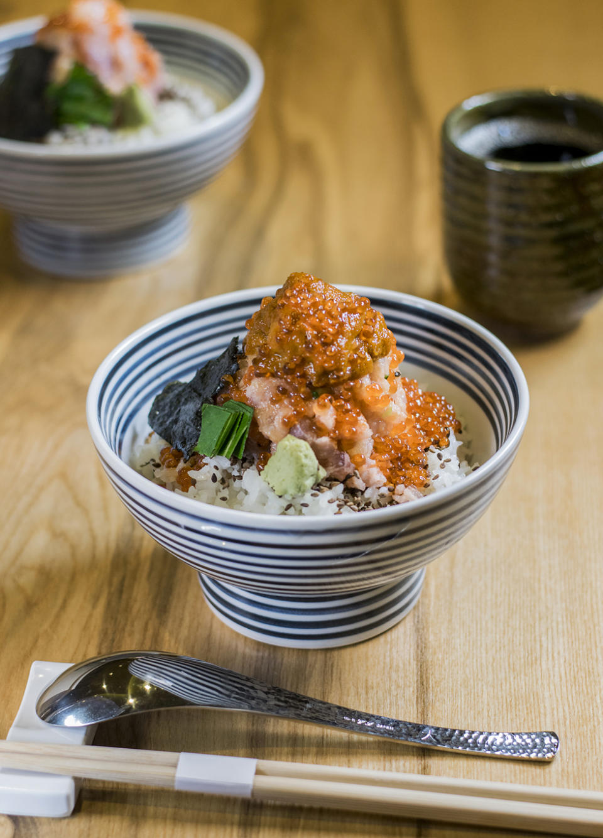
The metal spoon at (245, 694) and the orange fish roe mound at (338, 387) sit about 10.3 cm from each other.
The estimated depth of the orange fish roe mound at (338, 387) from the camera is 44.6 cm.
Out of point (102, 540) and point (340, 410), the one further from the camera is point (102, 540).
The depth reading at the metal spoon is 42.9 cm.
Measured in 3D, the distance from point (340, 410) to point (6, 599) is 14.5 cm.
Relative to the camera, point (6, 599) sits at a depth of 48.9 cm.
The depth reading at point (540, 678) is 45.4 cm.
